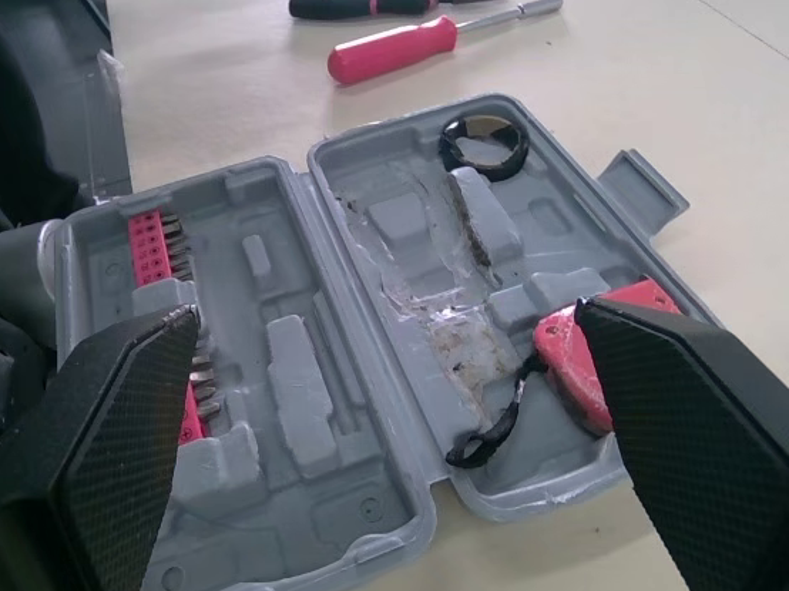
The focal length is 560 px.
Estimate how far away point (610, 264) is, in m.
0.245
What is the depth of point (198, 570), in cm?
18.1
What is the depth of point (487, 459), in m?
0.191
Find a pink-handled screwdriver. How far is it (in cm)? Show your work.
Pixel: (369, 57)
Edge pixels: (439, 17), (450, 50)
Span in the image = √((450 - 439)² + (50 - 17)²) = 35 px
Actual span ≈ 2.2 cm
Distance from the camera = focal length × actual span / span in the image = 560 × 2.2 / 35 = 35.2 cm
